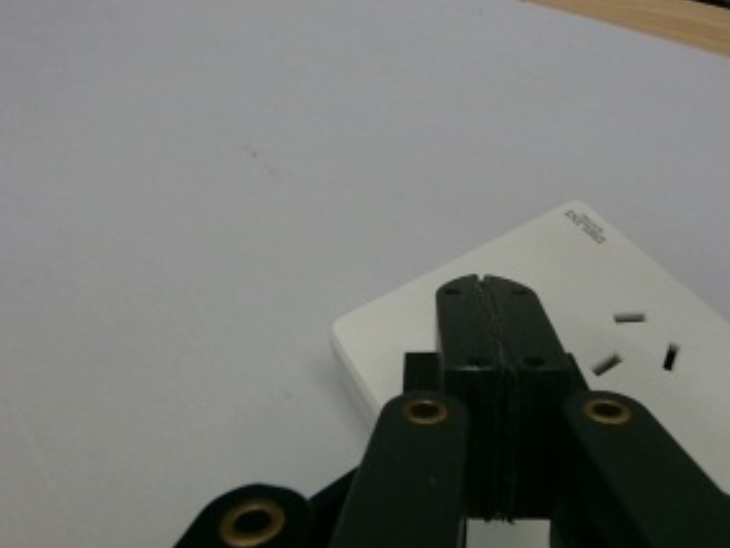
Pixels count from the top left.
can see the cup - no
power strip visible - yes
